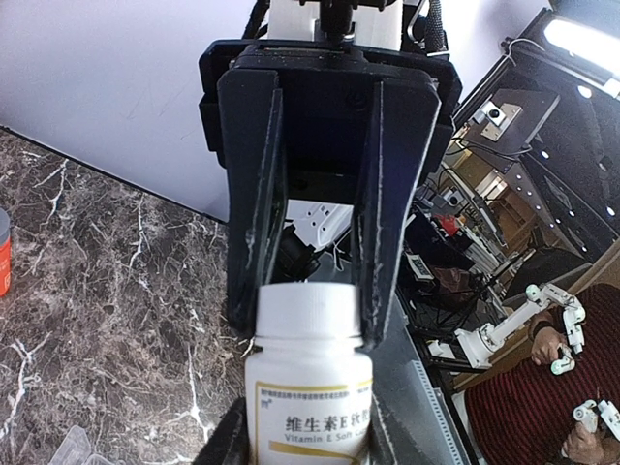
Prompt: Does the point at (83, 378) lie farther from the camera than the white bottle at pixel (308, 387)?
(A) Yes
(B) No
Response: A

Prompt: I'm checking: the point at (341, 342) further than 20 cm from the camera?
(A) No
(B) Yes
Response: A

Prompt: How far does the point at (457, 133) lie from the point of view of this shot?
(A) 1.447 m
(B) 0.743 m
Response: B

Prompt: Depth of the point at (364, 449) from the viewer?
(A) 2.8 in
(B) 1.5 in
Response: A

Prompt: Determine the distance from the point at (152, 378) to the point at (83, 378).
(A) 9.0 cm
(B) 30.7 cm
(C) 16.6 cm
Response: A

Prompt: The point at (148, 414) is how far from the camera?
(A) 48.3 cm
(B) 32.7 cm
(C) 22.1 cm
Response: B

